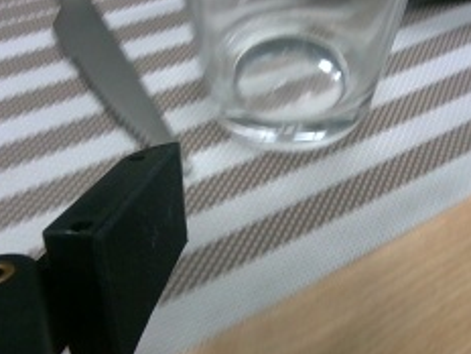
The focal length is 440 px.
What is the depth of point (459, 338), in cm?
12.5
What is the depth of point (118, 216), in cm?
7.0
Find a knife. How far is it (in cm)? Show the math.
Pixel: (90, 47)
Edge pixels: (60, 48), (102, 22)
Size in pixels = sqrt((102 - 60)^2 + (48 - 22)^2) = 49 px
Physical size: about 2.0 cm
Depth = focal length * physical size / size in pixels = 440 * 2.0 / 49 = 18.0 cm
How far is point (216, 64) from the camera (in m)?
0.182
